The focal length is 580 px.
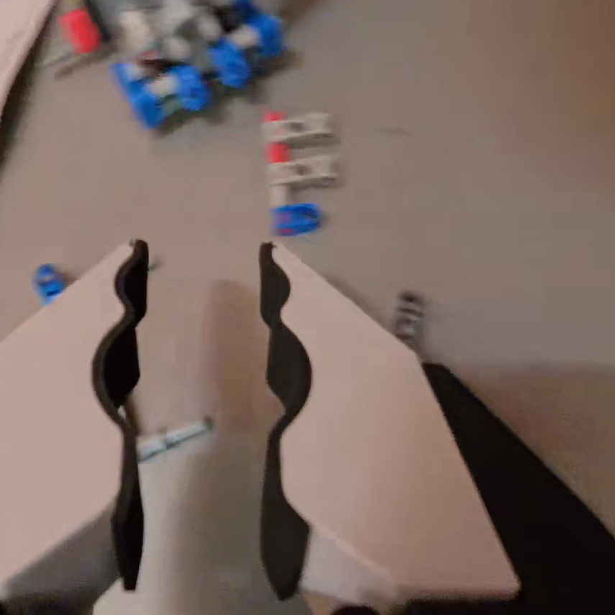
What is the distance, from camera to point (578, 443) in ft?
0.582

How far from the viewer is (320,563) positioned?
0.070 meters

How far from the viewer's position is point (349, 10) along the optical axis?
9.06 inches

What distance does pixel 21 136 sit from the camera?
0.703 feet

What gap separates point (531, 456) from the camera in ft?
0.284
